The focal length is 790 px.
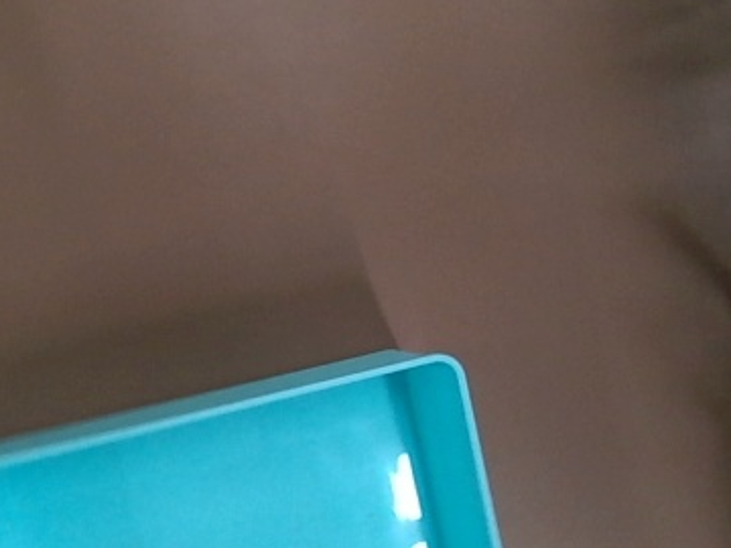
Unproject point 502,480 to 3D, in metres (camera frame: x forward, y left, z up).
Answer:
(0.547, -0.092, -0.141)

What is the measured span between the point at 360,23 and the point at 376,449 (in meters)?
0.282

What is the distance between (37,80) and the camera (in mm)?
479

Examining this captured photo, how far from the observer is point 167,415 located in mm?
429

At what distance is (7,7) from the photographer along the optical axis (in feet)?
1.554

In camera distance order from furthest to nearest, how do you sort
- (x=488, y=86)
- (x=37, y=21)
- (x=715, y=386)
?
(x=715, y=386), (x=488, y=86), (x=37, y=21)

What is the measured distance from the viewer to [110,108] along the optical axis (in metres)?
0.488

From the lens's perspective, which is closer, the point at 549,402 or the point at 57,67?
the point at 57,67

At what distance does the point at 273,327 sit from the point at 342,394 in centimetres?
6.5

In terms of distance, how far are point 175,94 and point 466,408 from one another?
0.265 m

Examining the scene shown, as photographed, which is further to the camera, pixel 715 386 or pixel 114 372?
pixel 715 386

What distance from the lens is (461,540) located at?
49.4 centimetres

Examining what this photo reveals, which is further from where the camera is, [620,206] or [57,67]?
[620,206]

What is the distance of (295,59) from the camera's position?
0.510m

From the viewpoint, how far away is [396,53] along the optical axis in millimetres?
523

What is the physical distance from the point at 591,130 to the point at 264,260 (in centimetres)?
23.7

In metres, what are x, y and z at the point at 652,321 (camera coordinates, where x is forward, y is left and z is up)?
(0.564, -0.196, -0.033)

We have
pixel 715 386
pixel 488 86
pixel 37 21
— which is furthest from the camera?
pixel 715 386

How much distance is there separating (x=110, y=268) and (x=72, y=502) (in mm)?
157

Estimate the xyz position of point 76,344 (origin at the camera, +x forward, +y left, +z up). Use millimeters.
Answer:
(489, 187, -45)

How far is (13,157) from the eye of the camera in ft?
1.567

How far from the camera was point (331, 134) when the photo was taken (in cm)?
51.7

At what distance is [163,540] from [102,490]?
2.09 inches
